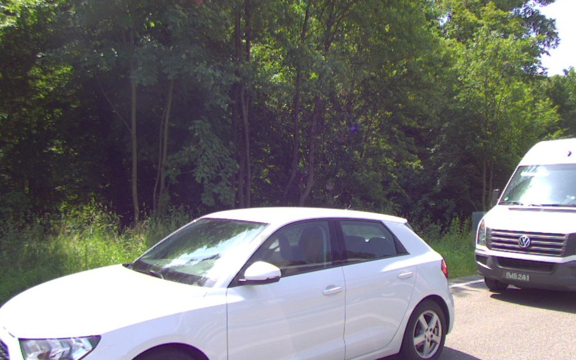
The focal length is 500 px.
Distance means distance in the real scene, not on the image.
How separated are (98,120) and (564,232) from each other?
14762mm

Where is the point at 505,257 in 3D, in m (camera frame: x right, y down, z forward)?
(3.36, 1.15, 7.67)

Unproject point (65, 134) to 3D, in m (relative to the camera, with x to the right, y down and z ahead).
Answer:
(-6.87, -1.33, 15.21)

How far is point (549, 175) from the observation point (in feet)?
32.2

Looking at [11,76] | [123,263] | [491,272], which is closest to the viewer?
[123,263]

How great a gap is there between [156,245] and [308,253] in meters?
1.38

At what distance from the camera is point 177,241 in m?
4.38

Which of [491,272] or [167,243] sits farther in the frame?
[491,272]

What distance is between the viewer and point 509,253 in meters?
7.41

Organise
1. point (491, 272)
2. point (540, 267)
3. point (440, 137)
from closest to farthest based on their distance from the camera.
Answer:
1. point (540, 267)
2. point (491, 272)
3. point (440, 137)

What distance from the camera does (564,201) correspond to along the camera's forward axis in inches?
300

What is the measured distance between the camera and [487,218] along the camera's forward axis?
8019 millimetres

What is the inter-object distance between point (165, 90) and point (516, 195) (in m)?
10.3

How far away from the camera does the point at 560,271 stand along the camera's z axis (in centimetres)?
689

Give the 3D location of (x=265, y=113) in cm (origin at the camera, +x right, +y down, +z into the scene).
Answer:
(-99, -271, 2131)

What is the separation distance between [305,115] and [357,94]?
4.61m

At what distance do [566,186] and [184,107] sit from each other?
38.0 feet

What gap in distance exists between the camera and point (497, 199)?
8780mm

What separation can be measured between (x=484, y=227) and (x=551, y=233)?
110 cm

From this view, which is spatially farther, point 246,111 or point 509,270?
point 246,111

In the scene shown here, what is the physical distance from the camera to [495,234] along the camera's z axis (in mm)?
7612

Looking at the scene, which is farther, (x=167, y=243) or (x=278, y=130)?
(x=278, y=130)

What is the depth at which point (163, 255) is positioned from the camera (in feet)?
14.5
